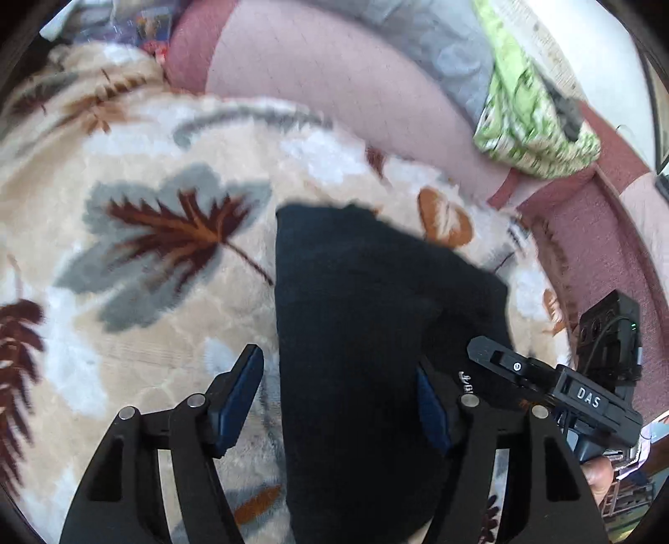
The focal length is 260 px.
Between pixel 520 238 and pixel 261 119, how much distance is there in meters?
0.616

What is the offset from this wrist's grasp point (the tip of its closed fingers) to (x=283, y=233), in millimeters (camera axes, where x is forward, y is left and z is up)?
(31, 32, 65)

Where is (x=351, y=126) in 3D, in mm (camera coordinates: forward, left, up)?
(352, -28, 242)

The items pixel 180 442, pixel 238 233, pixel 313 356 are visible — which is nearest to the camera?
pixel 180 442

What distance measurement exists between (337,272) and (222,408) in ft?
0.298

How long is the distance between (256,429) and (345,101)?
40.6 cm

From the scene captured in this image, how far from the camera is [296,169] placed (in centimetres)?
22.7

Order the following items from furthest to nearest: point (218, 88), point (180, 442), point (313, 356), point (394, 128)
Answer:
1. point (394, 128)
2. point (218, 88)
3. point (313, 356)
4. point (180, 442)

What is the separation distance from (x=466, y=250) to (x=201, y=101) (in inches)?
15.73

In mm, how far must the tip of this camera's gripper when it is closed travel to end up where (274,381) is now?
38

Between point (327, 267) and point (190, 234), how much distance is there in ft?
0.306

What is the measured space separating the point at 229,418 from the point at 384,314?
90 mm

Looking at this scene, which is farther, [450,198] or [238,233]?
[450,198]

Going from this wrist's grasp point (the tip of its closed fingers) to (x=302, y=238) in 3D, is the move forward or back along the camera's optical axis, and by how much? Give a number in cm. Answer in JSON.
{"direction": "forward", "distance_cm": 2.6}

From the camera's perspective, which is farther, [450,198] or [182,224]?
[450,198]

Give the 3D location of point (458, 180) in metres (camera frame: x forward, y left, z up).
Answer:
(0.461, -0.260, 0.208)

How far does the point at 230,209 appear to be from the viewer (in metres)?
0.172

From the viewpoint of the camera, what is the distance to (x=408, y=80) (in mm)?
303

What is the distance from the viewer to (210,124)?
0.693ft

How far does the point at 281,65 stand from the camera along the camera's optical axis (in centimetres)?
25.9

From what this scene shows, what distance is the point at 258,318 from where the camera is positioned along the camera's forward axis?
0.146 meters

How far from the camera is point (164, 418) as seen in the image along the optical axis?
0.065 metres

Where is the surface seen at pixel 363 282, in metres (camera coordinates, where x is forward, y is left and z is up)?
(0.138, -0.016, -0.001)

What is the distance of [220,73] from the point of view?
0.244 meters

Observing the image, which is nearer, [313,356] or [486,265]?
[313,356]

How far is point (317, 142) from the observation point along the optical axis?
270mm

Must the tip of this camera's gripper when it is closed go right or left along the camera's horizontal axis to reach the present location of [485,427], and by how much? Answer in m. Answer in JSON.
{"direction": "right", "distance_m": 0.045}
